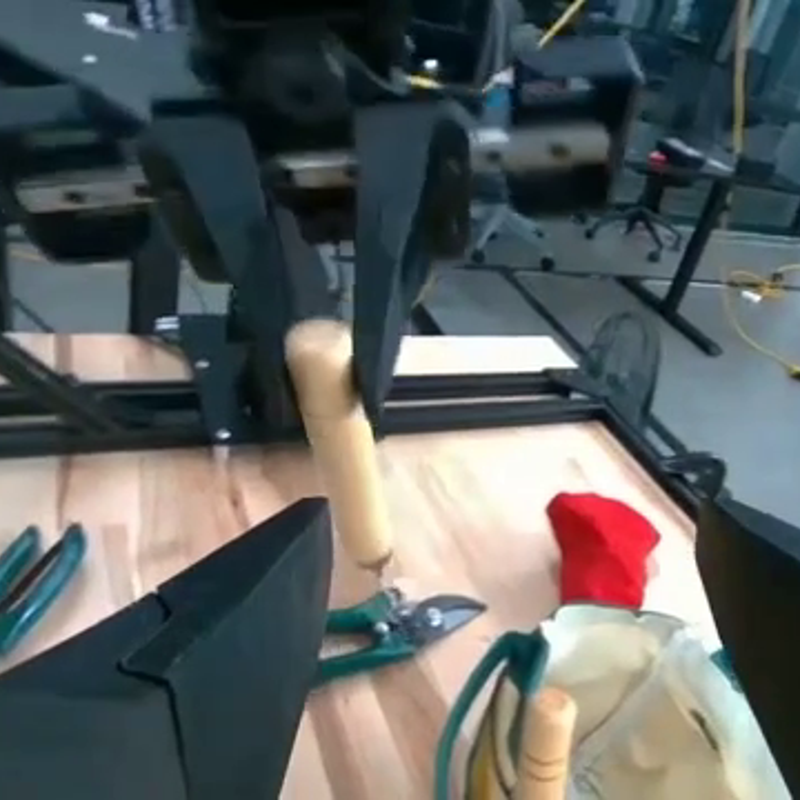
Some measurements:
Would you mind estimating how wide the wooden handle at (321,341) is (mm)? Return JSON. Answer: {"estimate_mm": 16}
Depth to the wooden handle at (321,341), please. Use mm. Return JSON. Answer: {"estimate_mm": 170}
